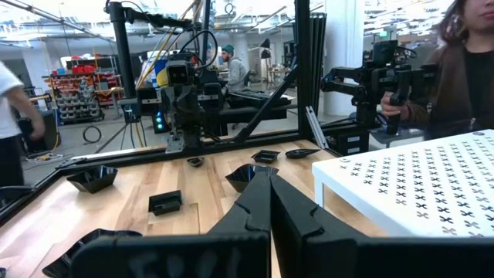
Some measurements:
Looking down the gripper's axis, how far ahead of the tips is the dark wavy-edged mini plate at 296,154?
That'd be 38.8 centimeters.
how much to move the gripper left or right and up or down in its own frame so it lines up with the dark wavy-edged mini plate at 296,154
Go 8.6 centimeters right and 14.9 centimeters down.
